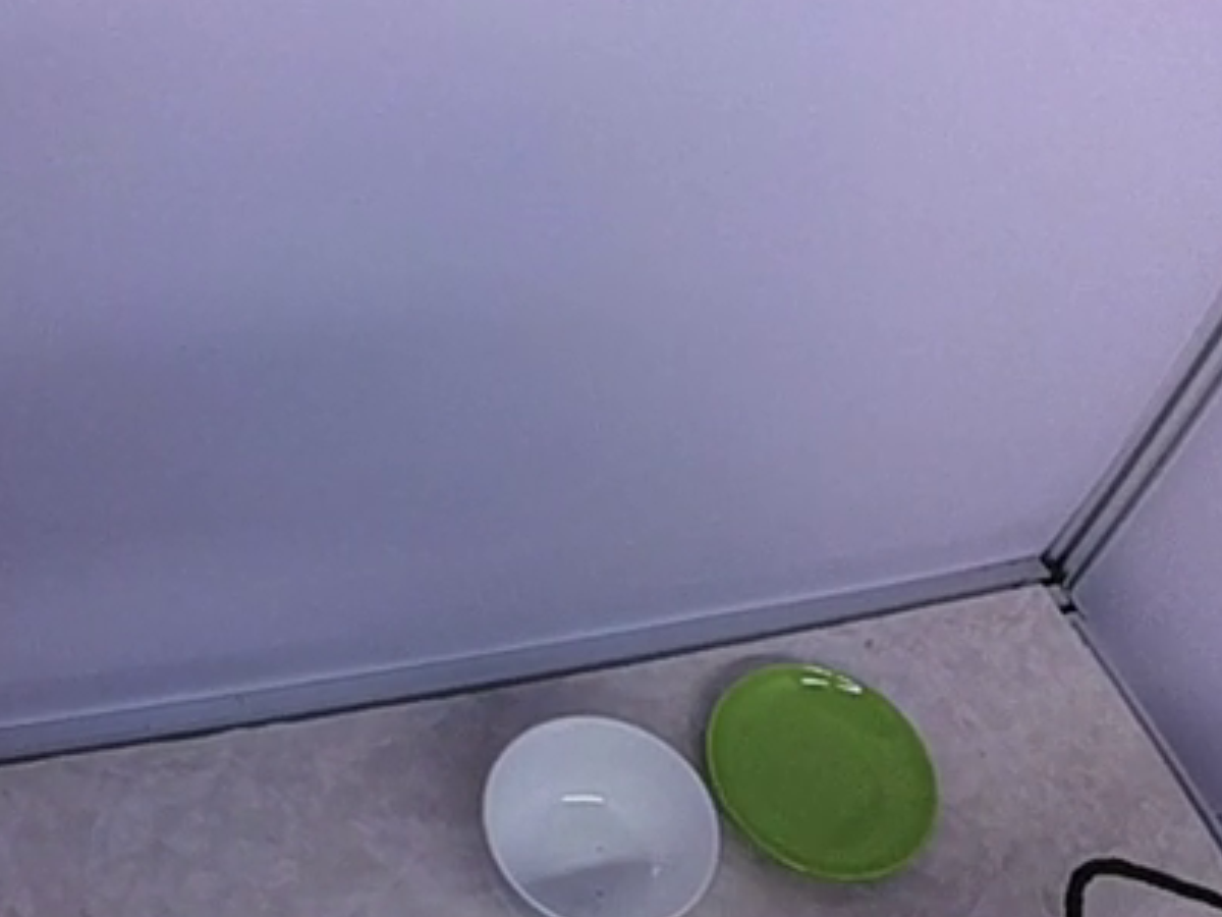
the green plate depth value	63.0 cm
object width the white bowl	11.8 cm
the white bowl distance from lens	55.3 cm
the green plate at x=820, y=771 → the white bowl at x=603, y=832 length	15.5 cm
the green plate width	14.9 cm
